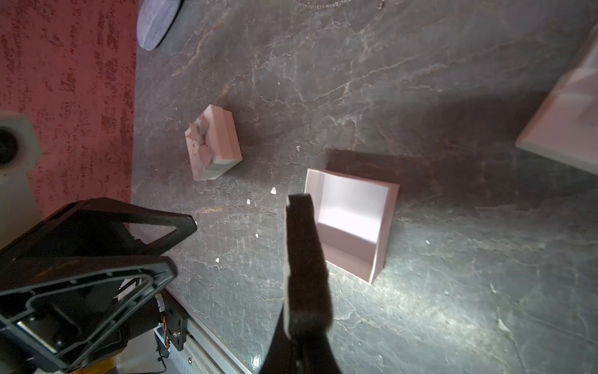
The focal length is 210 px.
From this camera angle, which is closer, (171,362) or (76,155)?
(171,362)

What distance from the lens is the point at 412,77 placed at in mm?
169

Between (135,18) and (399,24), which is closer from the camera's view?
(399,24)

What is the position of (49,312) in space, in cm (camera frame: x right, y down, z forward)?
(-13.7, 6.8, 11.7)

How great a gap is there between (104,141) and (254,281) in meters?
0.59

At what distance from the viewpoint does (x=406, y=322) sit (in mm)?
173

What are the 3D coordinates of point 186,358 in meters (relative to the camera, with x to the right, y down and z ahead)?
(-0.199, 0.299, 0.382)

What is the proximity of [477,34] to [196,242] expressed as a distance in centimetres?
42.4

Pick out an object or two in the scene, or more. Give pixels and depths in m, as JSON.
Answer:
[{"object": "table", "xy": [213, 142], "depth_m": 0.271}]

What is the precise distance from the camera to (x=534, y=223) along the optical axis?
130mm

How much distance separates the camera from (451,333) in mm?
155

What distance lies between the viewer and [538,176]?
12.9 centimetres

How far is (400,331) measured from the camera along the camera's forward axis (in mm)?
176

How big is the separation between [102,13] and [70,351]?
733 mm

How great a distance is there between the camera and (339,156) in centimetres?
20.7

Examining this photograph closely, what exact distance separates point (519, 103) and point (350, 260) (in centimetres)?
15.8

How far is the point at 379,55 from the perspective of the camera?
184mm

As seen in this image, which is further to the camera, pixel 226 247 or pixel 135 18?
pixel 135 18
